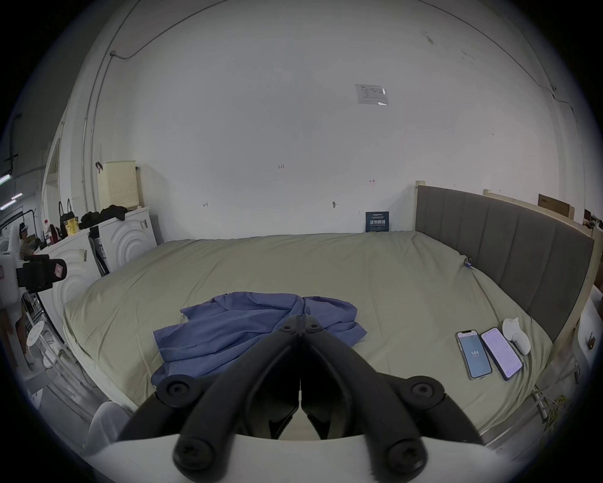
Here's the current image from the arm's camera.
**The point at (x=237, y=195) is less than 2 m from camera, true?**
Yes.

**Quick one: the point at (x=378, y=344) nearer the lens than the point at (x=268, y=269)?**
Yes.

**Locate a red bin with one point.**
No red bin in this image.

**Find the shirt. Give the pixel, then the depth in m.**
(x=242, y=326), 0.40 m

